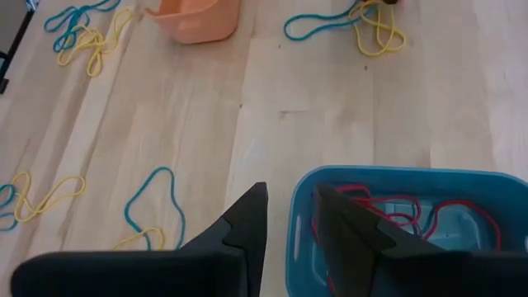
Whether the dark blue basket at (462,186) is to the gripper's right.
Yes.
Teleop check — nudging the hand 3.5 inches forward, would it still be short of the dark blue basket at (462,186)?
No.
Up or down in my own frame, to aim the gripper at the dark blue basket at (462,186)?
Down.
